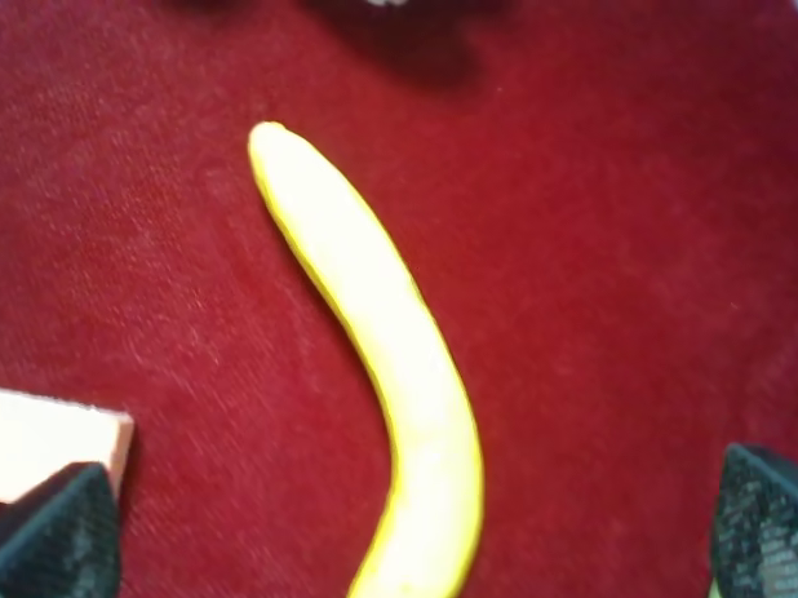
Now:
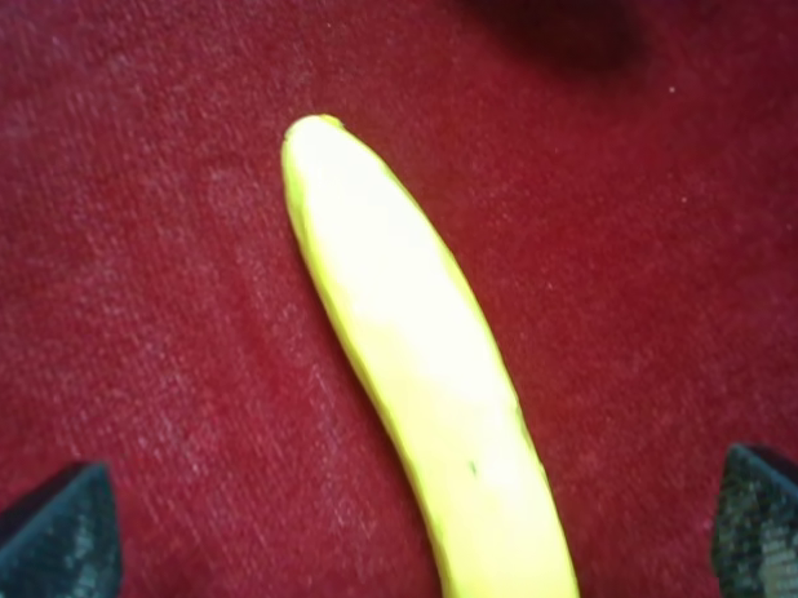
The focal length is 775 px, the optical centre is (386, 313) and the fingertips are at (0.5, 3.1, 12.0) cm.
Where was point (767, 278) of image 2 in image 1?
[583, 202]
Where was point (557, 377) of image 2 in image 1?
[449, 281]
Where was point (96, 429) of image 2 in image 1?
[149, 341]
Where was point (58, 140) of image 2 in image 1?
[109, 161]
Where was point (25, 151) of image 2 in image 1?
[88, 171]
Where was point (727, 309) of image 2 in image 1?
[558, 225]
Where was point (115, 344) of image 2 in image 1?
[157, 285]
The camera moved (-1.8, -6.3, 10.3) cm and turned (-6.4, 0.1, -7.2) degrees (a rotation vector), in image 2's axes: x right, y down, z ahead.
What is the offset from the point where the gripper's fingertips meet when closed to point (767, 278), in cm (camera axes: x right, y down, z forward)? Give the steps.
Same point in image 1: (583, 202)
Lens distortion: small
Without the rotation = (583, 202) rotated by (6.4, -0.1, 7.2) degrees = (604, 138)
Disparity in x = 604 - 767 = -163 px
Pixels from centre = 604 - 386 = 218 px
Depth = (focal length * move right - pixels from centre * move ahead) / disparity = (775 * (-1.8) - 218 * 10.3) / (-163) = (-1395 - 2245.4) / (-163) = -3640.4 / (-163) = 22.3 cm
Right of the camera = (x - centre x) * depth / focal length = (767 - 386) * 22.3 / 775 = 11.0 cm
Down from the camera = (y - centre y) * depth / focal length = (278 - 313) * 22.3 / 775 = -1.0 cm
From the fingertips = (right, down, depth) - fingertips = (11.0, -1.0, 22.3) - (0.5, 3.1, 12.0) = (10.5, -4.1, 10.3) cm
Between the fingers? no
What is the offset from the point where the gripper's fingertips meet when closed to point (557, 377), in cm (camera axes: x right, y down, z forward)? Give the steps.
Same point in image 1: (449, 281)
Lens distortion: small
Without the rotation = (449, 281) rotated by (6.4, -0.1, 7.2) degrees = (457, 202)
Disparity in y = 202 - 377 = -175 px
Pixels from centre = 202 - 313 = -111 px
Depth = (focal length * move down - pixels from centre * move ahead) / disparity = (775 * (-6.3) - (-111) * 10.3) / (-175) = (-4882.5 - (-1143.3)) / (-175) = -3739.2 / (-175) = 21.4 cm
Right of the camera = (x - centre x) * depth / focal length = (557 - 386) * 21.4 / 775 = 4.7 cm
Down from the camera = (y - centre y) * depth / focal length = (377 - 313) * 21.4 / 775 = 1.8 cm
From the fingertips = (right, down, depth) - fingertips = (4.7, 1.8, 21.4) - (0.5, 3.1, 12.0) = (4.2, -1.3, 9.4) cm
Between the fingers? no
